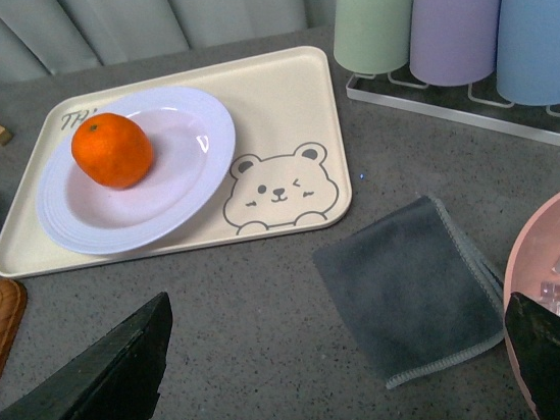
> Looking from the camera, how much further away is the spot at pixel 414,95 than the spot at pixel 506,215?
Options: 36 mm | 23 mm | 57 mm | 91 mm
91 mm
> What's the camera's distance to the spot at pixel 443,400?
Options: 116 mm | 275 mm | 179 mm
275 mm
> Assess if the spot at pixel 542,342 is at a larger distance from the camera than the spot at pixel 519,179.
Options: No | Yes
No
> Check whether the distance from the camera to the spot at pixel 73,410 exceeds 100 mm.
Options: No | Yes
No
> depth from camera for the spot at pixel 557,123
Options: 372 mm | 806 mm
372 mm
